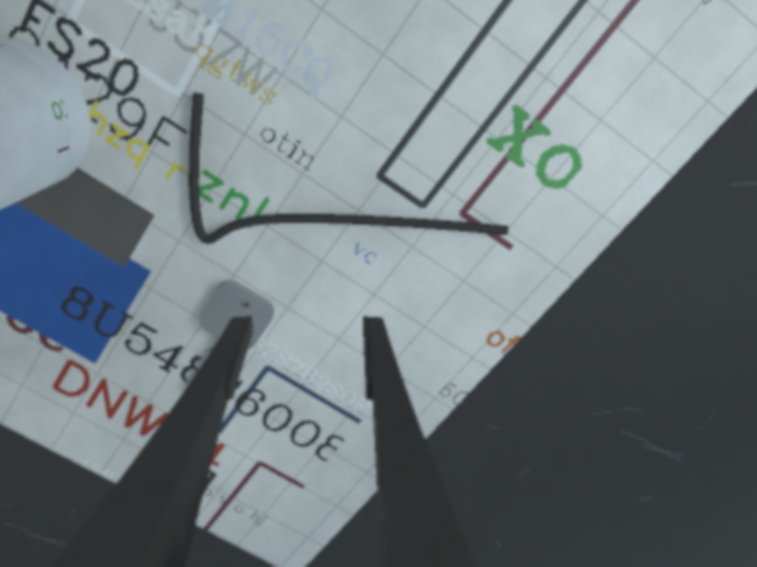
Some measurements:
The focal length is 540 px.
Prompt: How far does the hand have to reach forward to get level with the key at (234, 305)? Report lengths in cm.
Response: About 8.1 cm

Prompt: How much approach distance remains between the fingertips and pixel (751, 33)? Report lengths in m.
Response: About 0.085 m

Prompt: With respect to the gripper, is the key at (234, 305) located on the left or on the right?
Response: Left

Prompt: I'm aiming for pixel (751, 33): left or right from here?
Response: Right

